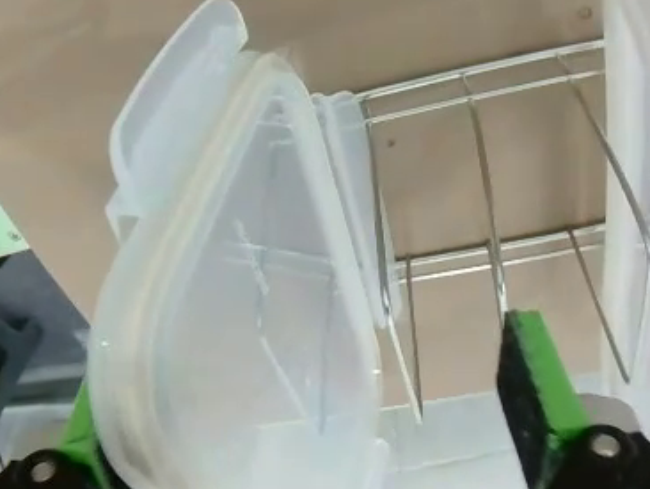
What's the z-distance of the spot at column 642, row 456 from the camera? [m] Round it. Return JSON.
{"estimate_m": 0.09}

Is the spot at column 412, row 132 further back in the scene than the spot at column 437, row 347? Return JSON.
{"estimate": false}

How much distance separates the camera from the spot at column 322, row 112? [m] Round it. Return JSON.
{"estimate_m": 0.24}

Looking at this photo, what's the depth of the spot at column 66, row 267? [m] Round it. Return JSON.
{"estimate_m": 0.31}

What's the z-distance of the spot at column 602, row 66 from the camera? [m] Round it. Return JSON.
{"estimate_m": 0.22}

